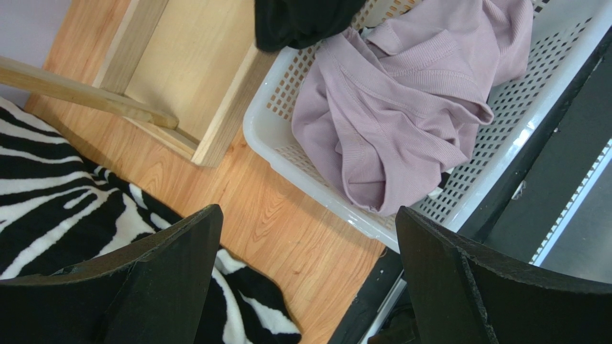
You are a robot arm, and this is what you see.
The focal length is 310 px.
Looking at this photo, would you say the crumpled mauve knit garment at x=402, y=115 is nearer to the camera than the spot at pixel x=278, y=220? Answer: yes
